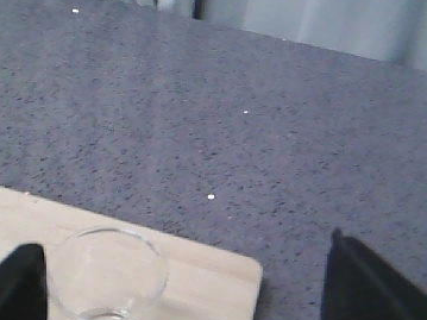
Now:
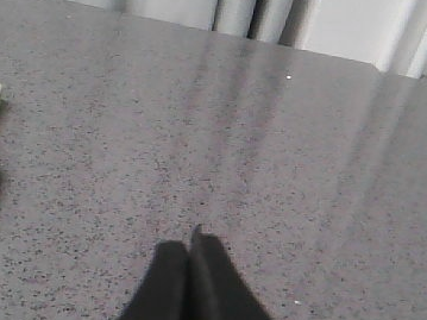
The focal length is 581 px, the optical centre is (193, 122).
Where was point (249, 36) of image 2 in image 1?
out of view
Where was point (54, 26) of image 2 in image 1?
[319, 104]
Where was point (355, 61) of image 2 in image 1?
out of view
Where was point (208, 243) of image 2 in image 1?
on the gripper
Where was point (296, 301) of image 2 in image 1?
out of view
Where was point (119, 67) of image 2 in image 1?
[416, 190]
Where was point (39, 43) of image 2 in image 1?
[302, 141]
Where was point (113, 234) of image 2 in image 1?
out of view
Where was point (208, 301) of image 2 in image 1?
on the gripper
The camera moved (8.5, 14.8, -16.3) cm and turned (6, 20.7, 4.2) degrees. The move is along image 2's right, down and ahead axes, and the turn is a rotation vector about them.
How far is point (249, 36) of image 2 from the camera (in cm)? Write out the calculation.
In image 1: out of view, so can't triangulate
Depth by eye: about 82.7 cm
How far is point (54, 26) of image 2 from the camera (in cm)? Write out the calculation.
In image 1: (319, 104)
Lens distortion: small
Corrected for the turn = (319, 104) rotated by (-6, -20.7, -4.2) degrees = (107, 164)
Shift in y = 164 - 26 = 138 px
Pixels from centre = 164 - 122 = 42 px
Depth = (focal length * move down - pixels from centre * move ahead) / shift = (581 * 14.8 - 42 * (-16.3)) / 138 = (8598.8 - (-684.6)) / 138 = 9283.4 / 138 = 67.3 cm
